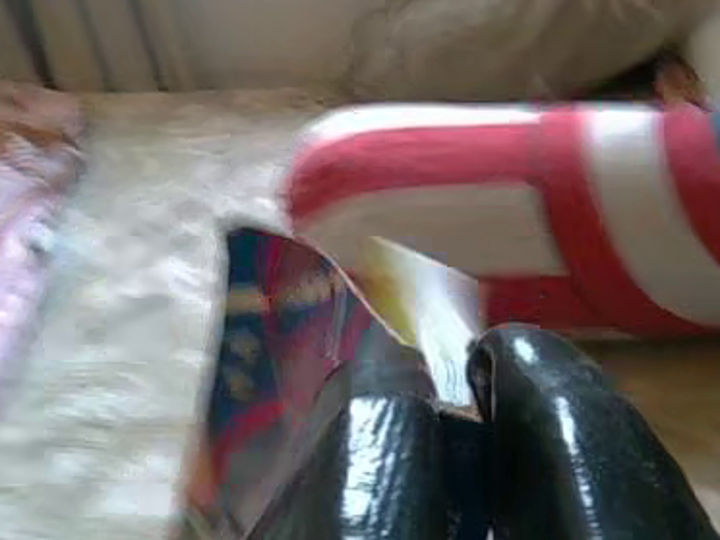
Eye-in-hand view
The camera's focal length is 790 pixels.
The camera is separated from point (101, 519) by 23 inches.
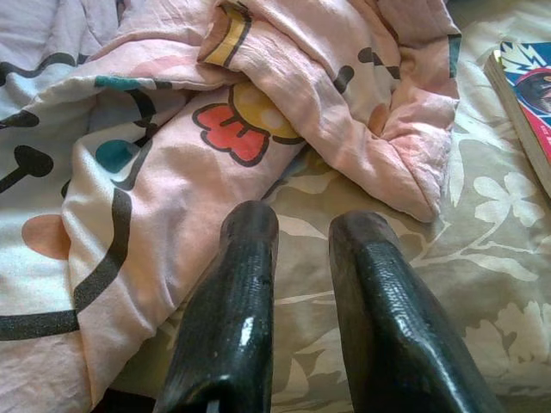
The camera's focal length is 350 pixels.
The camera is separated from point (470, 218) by 9 inches.
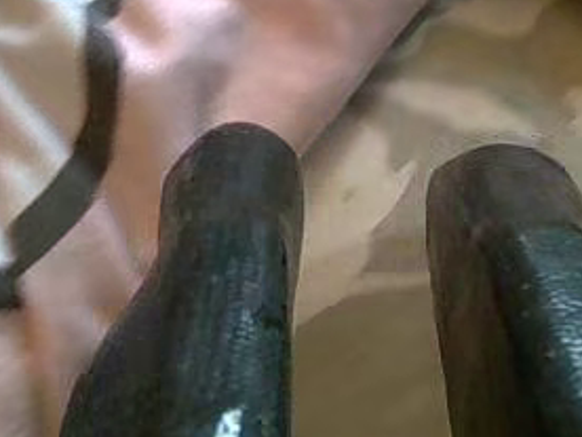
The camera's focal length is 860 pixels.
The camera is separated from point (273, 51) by 9 inches.
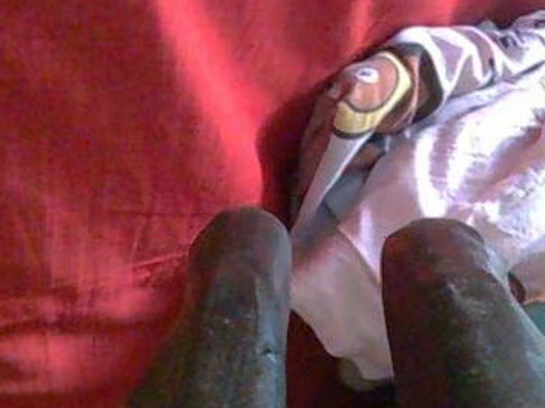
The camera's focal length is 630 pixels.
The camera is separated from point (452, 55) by 14 inches.
